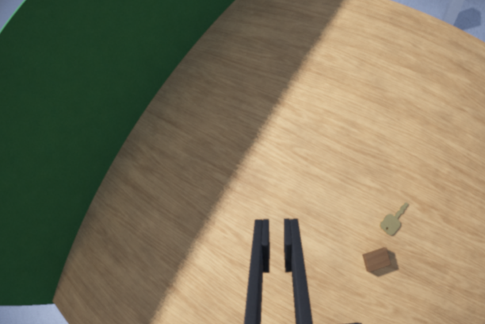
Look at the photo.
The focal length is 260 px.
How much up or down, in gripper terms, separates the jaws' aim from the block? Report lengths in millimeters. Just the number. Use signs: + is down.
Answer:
178
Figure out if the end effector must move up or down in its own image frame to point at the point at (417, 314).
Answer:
down
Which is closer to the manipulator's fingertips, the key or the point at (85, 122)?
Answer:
key
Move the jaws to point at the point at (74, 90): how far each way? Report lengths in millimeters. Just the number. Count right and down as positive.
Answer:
(-327, -51)
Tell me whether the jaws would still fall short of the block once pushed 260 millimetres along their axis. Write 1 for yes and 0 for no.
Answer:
0
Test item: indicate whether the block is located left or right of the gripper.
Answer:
right
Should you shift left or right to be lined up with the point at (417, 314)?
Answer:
right
